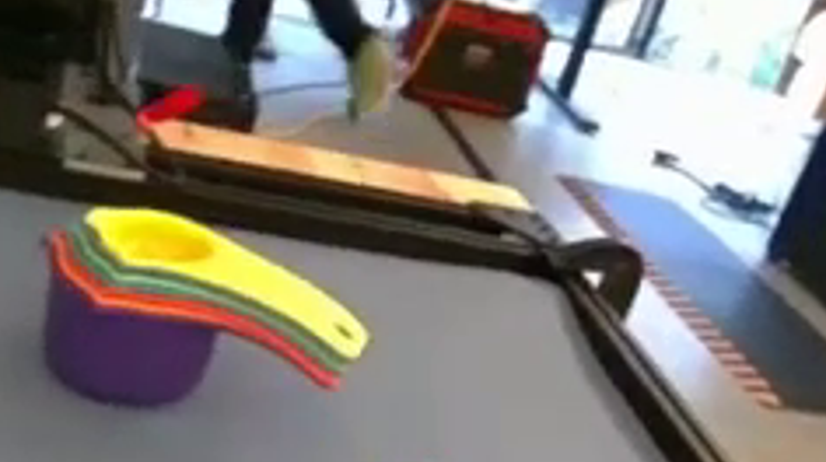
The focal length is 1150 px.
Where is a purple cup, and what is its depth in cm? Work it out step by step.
Pixel: (127, 355)
Edges: (47, 323), (198, 380)
Span in the image = √((198 - 47)² + (380 - 323)²) = 161 px
Physical span ≈ 7.1 cm
Distance = focal length × physical span / span in the image = 1150 × 7.1 / 161 = 50.7 cm
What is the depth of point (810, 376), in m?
2.978
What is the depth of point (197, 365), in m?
0.519
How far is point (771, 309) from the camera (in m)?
3.340
